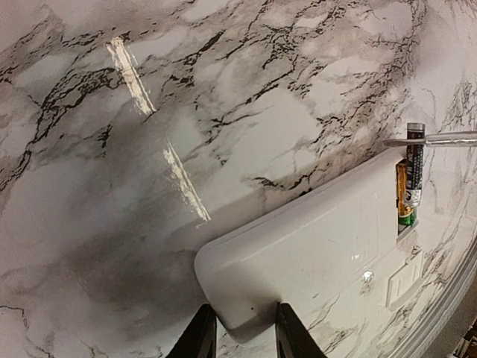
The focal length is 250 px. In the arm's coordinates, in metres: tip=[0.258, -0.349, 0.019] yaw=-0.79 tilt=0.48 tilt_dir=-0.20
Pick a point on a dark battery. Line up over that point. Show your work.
Dark battery: at (416, 130)
Where the gripper would land: (245, 315)
Offset right in the image ~ 0.087 m
Offset up in the image ~ 0.075 m
Image right, in the arm's axes = (cos(yaw), sin(yaw)) = (cos(-0.79), sin(-0.79)) = (0.704, -0.710)
Image up, in the arm's axes = (-sin(yaw), cos(yaw)) = (0.710, 0.704)
Move = offset right * image right + offset up * image up = 0.087 * (0.704, -0.710) + 0.075 * (0.710, 0.704) = (0.114, -0.009) m
Target = tip + move = (0.258, -0.349) + (0.114, -0.009) = (0.372, -0.358) m
Distance to move = sqrt(0.114**2 + (-0.009)**2) = 0.114 m
Lined up before the move (within 0.02 m)? 0.114 >= 0.02, so no
